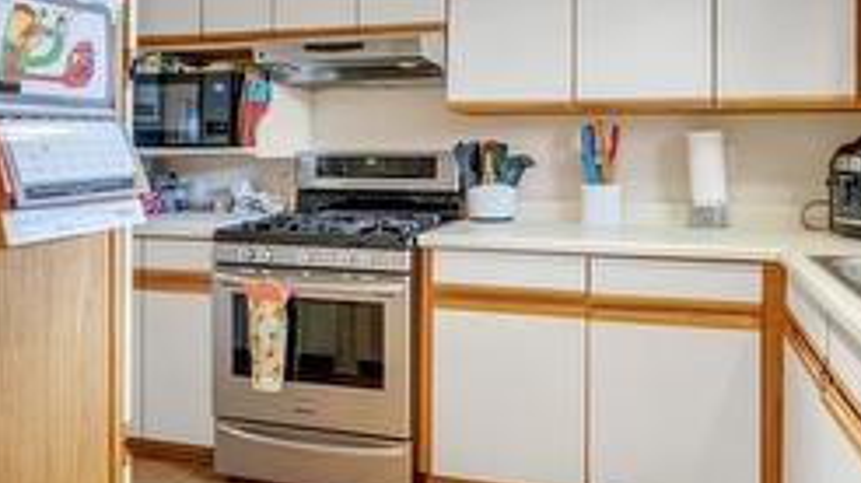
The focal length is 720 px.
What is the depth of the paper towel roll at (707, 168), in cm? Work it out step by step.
Edge pixels: (705, 129), (710, 208)
Real size ≈ 28.3 cm
Size in pixels = √((710 - 705)² + (208 - 129)²) = 79 px
Distance = focal length · real size / size in pixels = 720 · 28.3 / 79 = 257.9 cm
